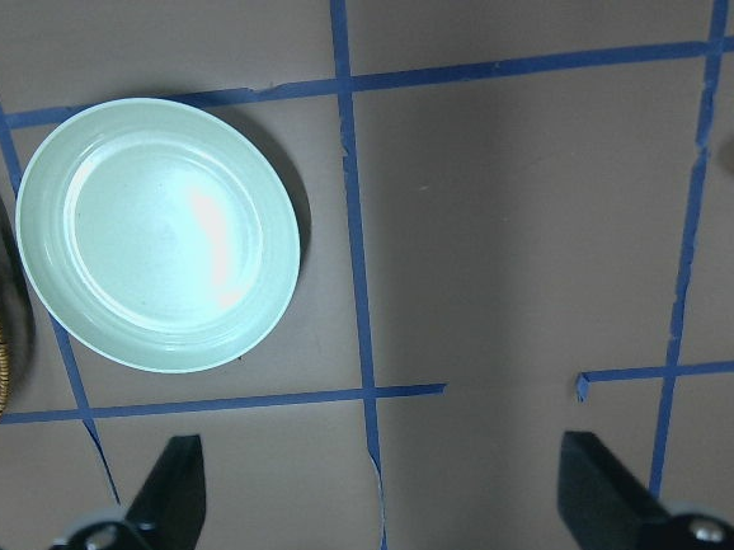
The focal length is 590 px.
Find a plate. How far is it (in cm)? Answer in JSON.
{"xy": [156, 222], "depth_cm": 42.2}
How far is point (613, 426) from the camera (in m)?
0.484
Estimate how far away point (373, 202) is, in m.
0.419
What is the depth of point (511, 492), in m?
0.512
